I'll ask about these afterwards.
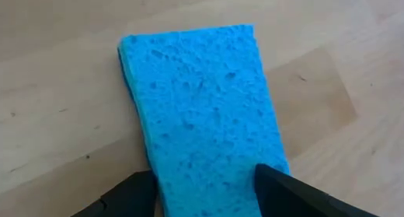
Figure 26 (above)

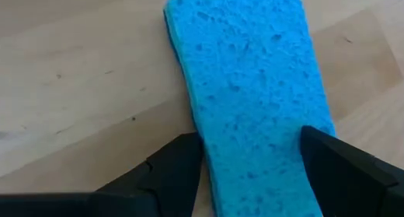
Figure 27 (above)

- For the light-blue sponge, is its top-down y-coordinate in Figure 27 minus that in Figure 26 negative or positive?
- Negative.
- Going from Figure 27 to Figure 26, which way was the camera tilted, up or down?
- Up.
